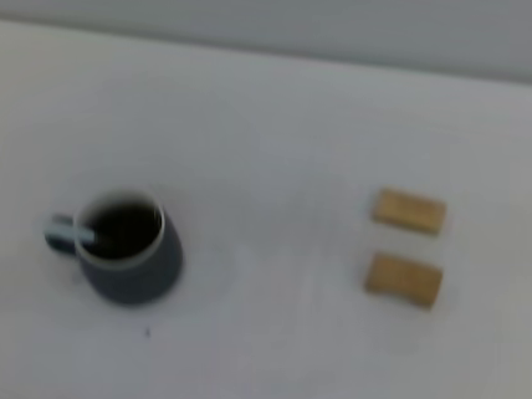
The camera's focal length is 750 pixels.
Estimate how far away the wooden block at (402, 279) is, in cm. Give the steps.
True size ≈ 5.8 cm
Edge pixels: (370, 270), (438, 289)
Apparent size = √((438 - 370)² + (289 - 270)²) = 71 px
Depth = focal length · true size / apparent size = 750 · 5.8 / 71 = 61.3 cm
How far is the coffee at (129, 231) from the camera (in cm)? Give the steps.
True size ≈ 5.8 cm
Edge pixels: (95, 231), (158, 231)
Apparent size = 158 - 95 = 63 px
Depth = focal length · true size / apparent size = 750 · 5.8 / 63 = 69.0 cm
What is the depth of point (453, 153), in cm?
71.7
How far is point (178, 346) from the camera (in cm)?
67.0
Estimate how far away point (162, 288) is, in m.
0.681
